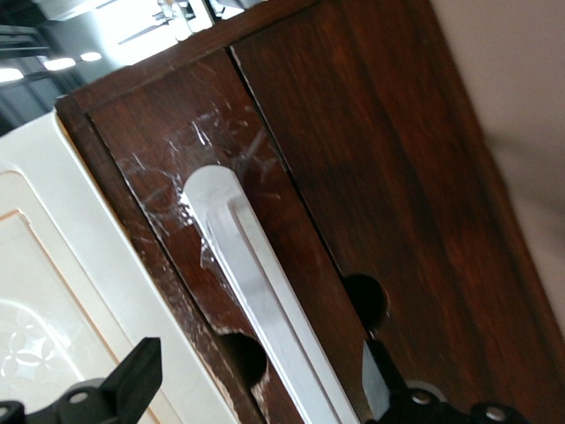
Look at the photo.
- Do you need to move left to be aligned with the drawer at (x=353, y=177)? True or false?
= false
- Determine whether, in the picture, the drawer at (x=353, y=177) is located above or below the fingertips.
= above
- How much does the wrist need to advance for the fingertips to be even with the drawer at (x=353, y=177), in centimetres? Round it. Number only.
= 5
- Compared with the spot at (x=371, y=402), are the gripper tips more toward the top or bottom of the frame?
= top
